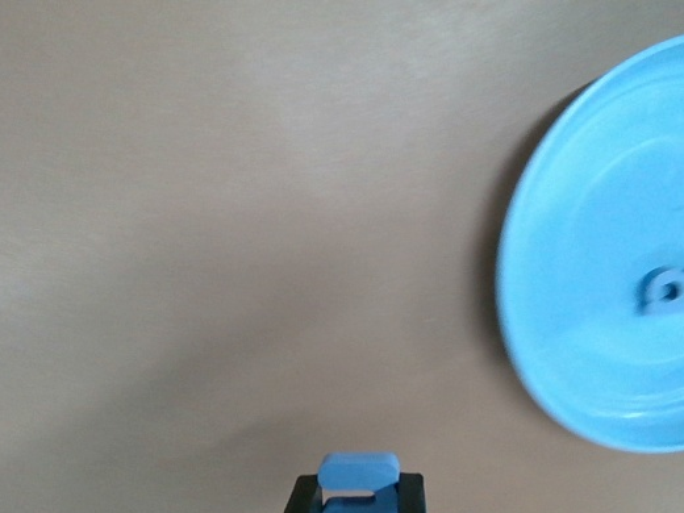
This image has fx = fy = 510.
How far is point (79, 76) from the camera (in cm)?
20.1
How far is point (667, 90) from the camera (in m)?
0.231
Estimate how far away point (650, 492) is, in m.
0.303
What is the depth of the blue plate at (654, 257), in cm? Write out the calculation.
Actual size ≈ 19.1 cm
Edge pixels: (653, 48), (653, 451)
Apparent size = 451 - 48 = 403 px
Depth = focal length · actual size / apparent size = 510 · 19.1 / 403 = 24.2 cm
